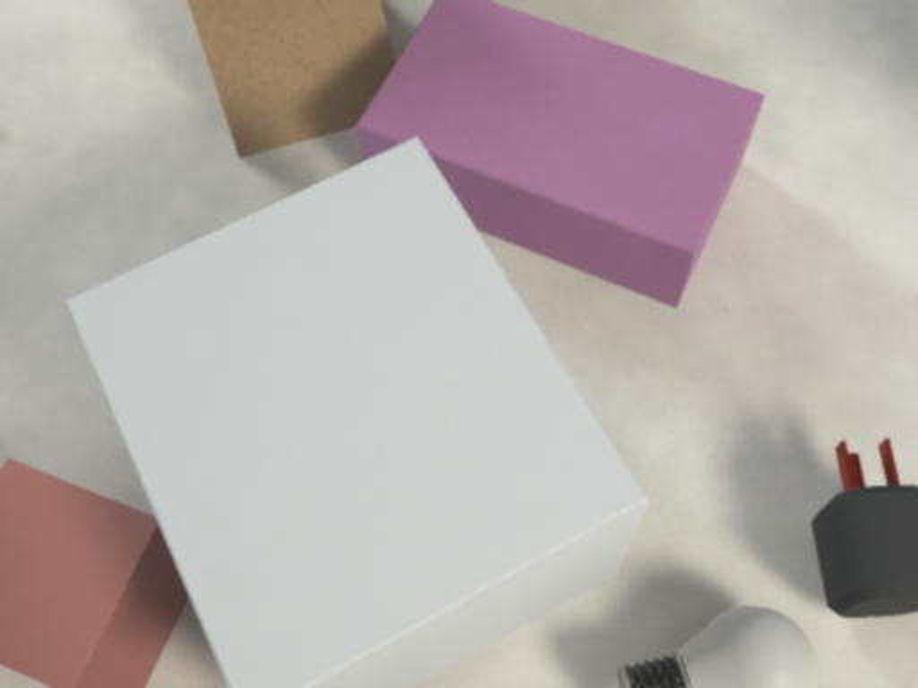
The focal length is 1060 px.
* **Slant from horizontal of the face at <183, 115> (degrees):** 0
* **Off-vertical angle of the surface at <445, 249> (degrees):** 90
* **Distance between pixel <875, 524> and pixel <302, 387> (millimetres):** 159
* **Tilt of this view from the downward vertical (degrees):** 25
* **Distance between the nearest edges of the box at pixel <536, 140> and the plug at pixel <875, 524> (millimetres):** 69
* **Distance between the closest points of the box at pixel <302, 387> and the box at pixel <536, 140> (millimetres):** 21
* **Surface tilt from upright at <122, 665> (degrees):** 0
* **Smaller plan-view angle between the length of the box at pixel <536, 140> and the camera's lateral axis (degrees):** 26
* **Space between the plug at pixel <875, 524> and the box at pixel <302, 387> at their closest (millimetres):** 58
